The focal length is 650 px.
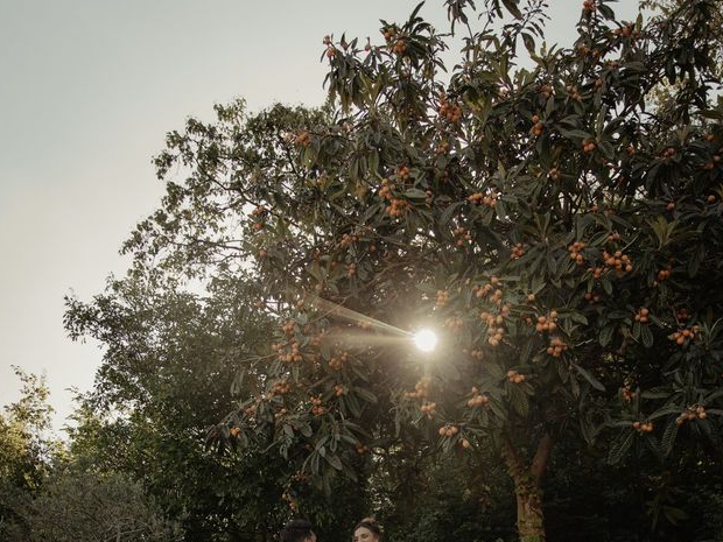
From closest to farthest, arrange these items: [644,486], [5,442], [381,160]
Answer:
1. [381,160]
2. [644,486]
3. [5,442]

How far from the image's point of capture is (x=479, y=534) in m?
12.4

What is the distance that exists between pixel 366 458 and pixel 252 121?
8255mm

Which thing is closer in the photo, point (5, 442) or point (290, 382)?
point (290, 382)

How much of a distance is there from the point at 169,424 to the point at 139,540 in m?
3.29

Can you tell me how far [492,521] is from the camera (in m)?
12.3

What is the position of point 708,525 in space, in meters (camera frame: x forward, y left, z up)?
(10.40, -5.53, -4.05)

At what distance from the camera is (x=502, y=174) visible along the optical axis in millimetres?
6029

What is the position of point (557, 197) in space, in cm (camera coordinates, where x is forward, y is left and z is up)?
(685, -206, 77)

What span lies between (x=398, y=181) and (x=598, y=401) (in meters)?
2.88

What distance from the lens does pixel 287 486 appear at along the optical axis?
774 cm

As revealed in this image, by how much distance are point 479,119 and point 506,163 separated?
3.52ft

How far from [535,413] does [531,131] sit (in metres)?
3.21

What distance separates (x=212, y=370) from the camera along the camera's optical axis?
12129mm

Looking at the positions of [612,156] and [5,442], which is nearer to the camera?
[612,156]

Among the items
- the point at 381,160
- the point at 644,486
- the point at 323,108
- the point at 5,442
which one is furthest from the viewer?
the point at 5,442

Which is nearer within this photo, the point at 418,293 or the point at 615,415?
the point at 615,415

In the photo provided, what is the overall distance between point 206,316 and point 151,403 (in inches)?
85.8

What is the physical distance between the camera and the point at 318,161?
7.24 metres

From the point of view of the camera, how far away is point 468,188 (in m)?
6.30

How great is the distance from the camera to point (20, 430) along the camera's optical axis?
24.5 m

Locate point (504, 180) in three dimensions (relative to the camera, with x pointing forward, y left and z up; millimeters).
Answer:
(6052, -1326, 845)

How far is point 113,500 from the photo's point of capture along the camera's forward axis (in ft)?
30.7
